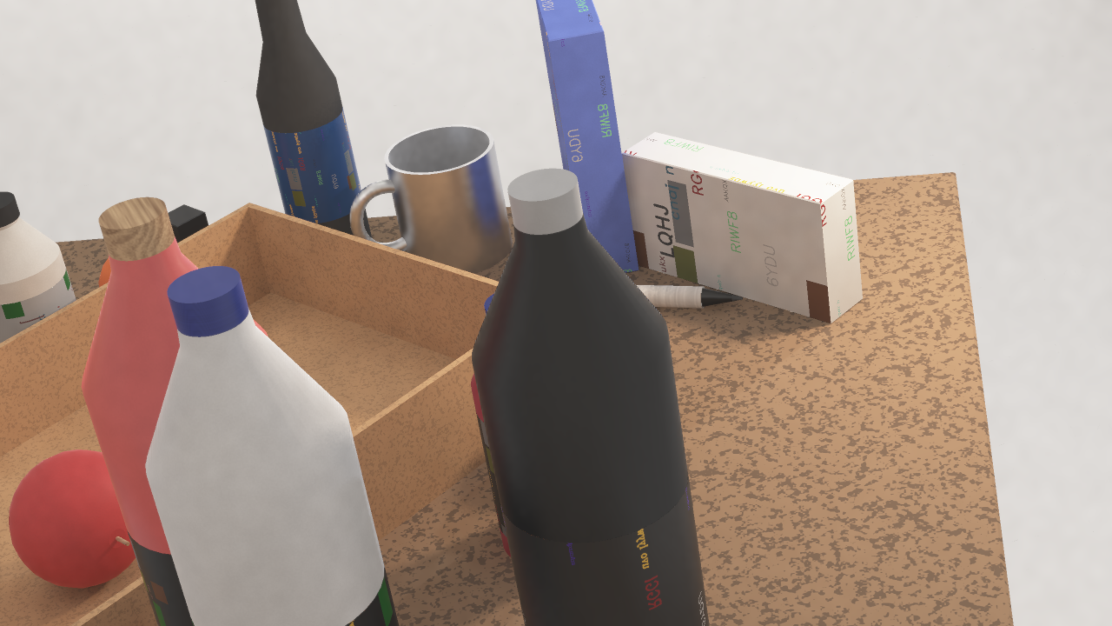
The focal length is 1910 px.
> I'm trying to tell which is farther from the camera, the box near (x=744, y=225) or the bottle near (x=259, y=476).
Of the box near (x=744, y=225) and the bottle near (x=259, y=476), the one farther from the camera is the box.
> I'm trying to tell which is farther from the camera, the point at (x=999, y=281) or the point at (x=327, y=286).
Of the point at (x=999, y=281) and the point at (x=327, y=286), the one farther from the camera is the point at (x=999, y=281).
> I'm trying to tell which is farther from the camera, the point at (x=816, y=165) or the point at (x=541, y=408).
Of the point at (x=816, y=165) and the point at (x=541, y=408), the one farther from the camera is the point at (x=816, y=165).
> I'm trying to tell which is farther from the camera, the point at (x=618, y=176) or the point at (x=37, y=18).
Of the point at (x=618, y=176) and the point at (x=37, y=18), the one farther from the camera is the point at (x=37, y=18).
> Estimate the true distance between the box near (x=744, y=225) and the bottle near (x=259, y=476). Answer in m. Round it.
The 3D distance between the box near (x=744, y=225) and the bottle near (x=259, y=476) comes to 0.6 m.
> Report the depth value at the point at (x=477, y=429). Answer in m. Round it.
From the look of it, the point at (x=477, y=429) is 1.2 m from the camera.
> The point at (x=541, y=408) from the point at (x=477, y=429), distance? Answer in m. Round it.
distance from the point at (x=541, y=408) to the point at (x=477, y=429) is roughly 0.4 m
